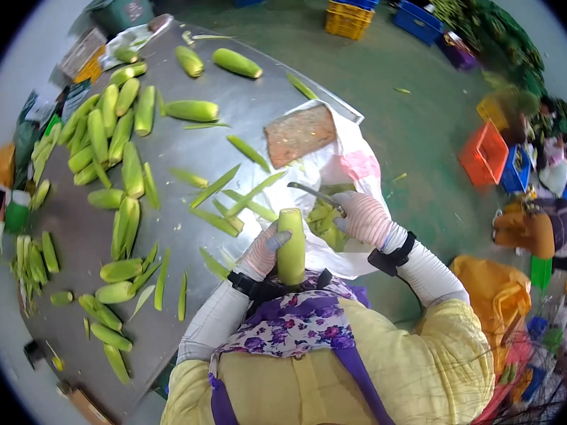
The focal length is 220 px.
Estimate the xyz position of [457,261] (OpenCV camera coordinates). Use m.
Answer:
(1.332, 0.375, 1.239)

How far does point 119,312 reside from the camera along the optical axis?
53.9cm

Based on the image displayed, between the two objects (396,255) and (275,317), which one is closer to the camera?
(275,317)

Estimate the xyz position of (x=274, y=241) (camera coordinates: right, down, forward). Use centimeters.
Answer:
(-1.6, 5.5, 40.7)

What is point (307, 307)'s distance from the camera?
30.9 centimetres

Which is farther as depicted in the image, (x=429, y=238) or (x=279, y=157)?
(x=429, y=238)

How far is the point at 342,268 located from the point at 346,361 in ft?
1.697

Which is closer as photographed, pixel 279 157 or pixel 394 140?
pixel 279 157

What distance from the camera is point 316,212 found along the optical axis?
761 millimetres

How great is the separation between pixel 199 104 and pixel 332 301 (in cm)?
64.5

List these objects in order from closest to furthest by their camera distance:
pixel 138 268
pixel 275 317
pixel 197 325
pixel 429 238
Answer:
pixel 275 317 < pixel 197 325 < pixel 138 268 < pixel 429 238

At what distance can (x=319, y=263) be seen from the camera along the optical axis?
0.665m

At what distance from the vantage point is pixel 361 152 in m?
0.575

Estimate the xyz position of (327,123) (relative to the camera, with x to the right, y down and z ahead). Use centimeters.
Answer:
(12.5, -25.4, 57.2)

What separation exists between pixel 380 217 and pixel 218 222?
42.9 centimetres

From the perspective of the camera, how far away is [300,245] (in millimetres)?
436

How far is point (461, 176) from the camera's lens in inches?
54.73

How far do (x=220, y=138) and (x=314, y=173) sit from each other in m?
0.305

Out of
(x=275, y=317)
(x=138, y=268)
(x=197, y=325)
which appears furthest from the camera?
(x=138, y=268)

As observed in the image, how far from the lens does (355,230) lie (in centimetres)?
39.2

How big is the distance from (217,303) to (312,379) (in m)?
0.254

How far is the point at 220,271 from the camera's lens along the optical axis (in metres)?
0.591

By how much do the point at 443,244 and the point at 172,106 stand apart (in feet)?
6.281
